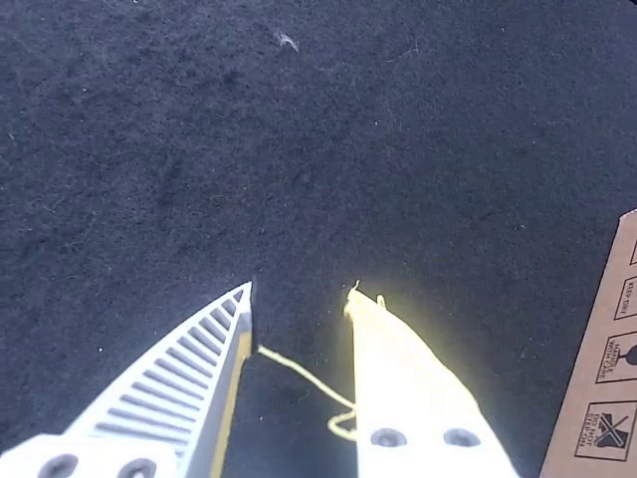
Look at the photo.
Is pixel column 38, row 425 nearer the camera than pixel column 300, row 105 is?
Yes.
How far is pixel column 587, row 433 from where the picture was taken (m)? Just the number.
0.172
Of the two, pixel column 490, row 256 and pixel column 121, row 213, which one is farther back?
pixel column 490, row 256
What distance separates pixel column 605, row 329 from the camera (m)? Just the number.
0.198
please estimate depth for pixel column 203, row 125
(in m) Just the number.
0.206
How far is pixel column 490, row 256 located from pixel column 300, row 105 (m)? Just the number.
0.116
